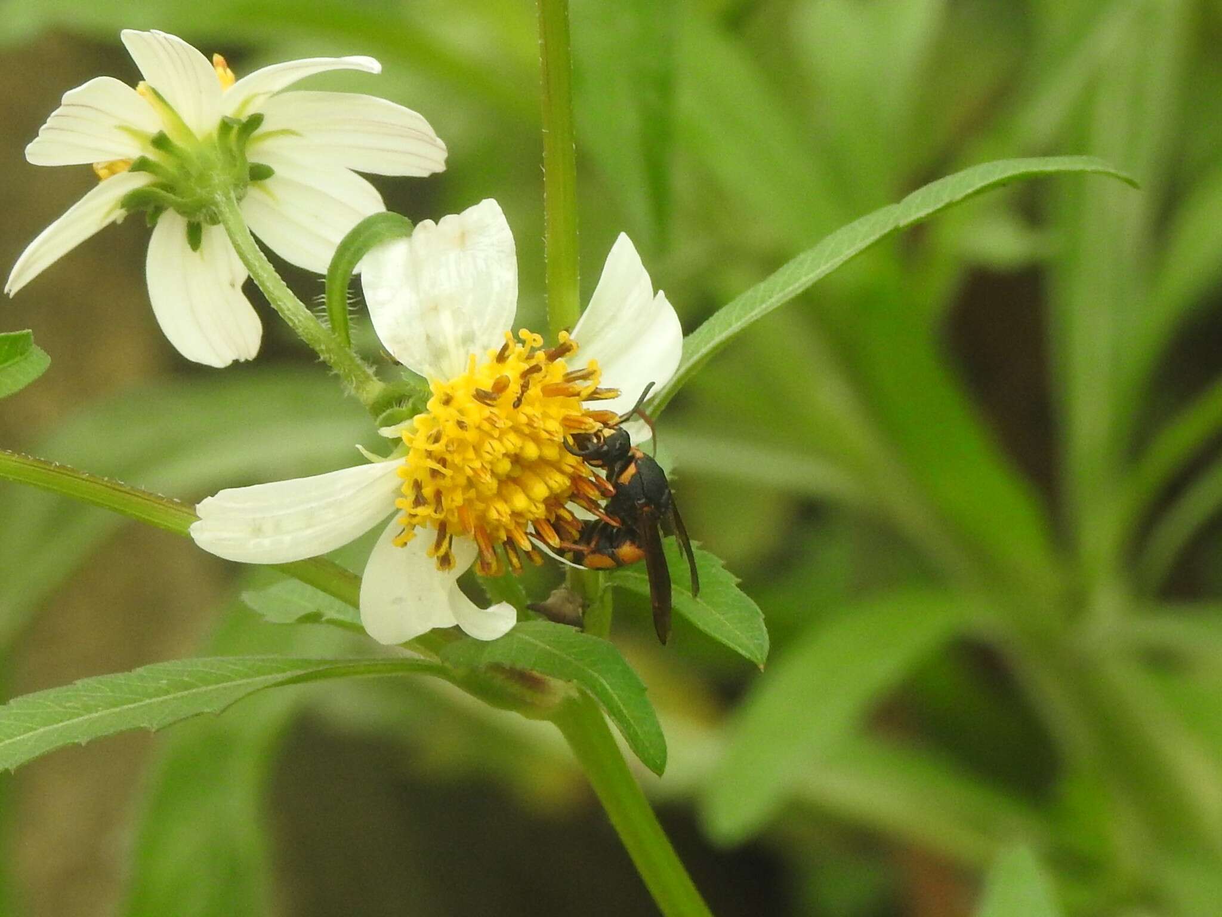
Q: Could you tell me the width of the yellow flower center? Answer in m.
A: 0.014 m
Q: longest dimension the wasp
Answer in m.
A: 0.012 m
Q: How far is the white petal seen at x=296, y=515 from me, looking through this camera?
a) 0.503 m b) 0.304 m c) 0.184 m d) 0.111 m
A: d
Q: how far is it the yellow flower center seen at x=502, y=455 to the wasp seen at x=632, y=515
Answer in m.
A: 0.008 m
